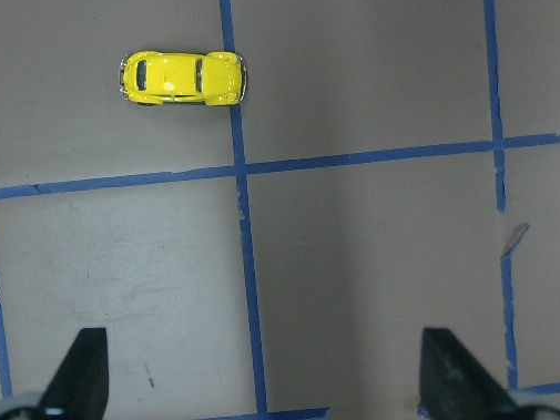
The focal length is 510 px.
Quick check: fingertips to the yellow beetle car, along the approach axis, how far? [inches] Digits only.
11.9

